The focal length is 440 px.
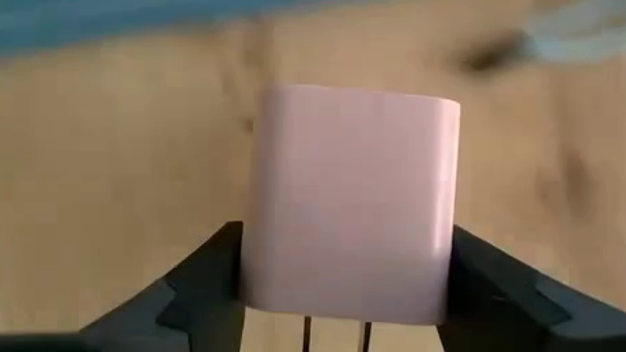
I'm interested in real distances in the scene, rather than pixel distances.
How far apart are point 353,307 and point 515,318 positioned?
2.6 cm

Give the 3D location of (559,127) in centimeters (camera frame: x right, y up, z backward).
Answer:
(7.7, 1.5, -13.9)

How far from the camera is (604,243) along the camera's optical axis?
0.474 feet

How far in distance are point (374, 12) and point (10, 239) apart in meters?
0.128

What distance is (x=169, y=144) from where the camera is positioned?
0.422 feet

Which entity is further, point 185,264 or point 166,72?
point 166,72

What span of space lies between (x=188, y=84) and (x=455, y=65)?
0.261 feet

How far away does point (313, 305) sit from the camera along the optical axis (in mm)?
78

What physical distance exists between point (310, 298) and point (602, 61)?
121 millimetres

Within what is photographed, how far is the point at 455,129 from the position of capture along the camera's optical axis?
0.083 metres

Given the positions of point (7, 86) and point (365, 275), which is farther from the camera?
point (7, 86)

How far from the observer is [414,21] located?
0.429ft

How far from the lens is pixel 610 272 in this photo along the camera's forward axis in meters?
0.145

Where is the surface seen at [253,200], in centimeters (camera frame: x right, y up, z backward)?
(-1.1, -0.4, -8.1)

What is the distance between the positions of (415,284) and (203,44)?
9.0 centimetres

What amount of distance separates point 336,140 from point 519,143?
84 mm

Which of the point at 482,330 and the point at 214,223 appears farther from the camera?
the point at 214,223

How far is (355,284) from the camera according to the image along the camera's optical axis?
0.255ft

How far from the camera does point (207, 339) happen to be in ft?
0.212

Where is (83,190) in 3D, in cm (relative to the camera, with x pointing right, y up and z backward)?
(-6.8, -0.4, -12.8)

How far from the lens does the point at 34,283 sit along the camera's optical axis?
5.13 inches
